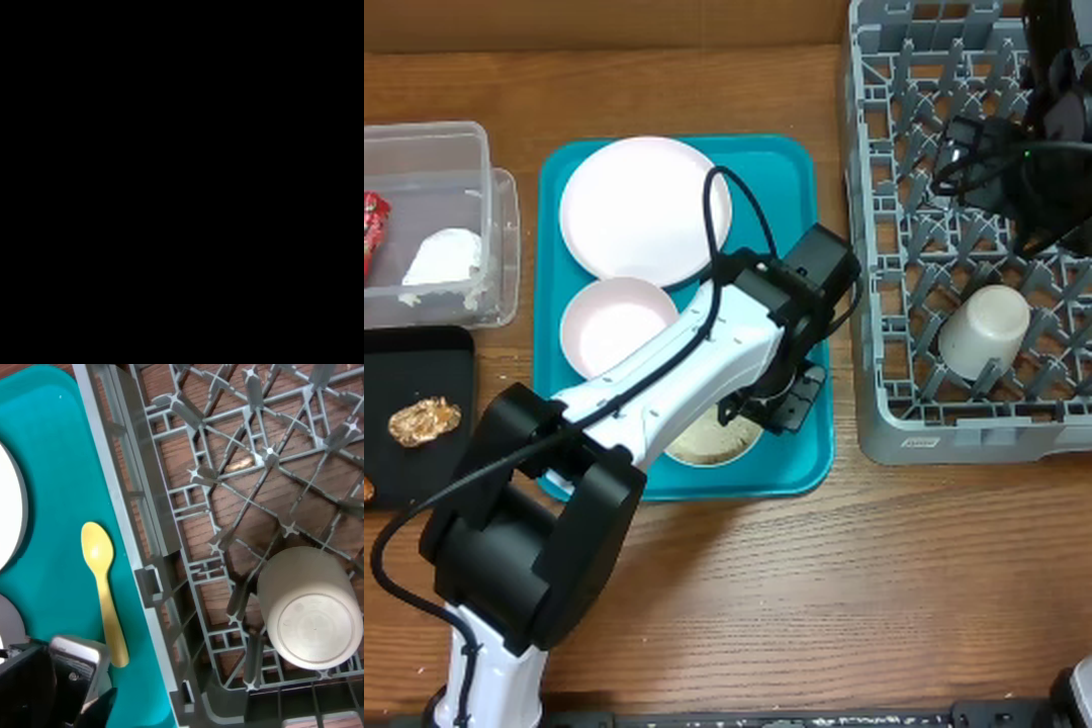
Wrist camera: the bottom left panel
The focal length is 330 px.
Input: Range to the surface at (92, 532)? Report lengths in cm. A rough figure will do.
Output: About 34 cm.
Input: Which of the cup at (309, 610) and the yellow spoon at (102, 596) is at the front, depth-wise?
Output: The cup.
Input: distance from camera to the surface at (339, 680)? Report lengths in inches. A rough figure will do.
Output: About 11 in.
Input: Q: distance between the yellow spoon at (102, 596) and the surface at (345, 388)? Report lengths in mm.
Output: About 302 mm.
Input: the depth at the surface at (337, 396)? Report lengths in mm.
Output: About 256 mm.
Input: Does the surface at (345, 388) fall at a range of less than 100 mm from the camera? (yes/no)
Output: No.
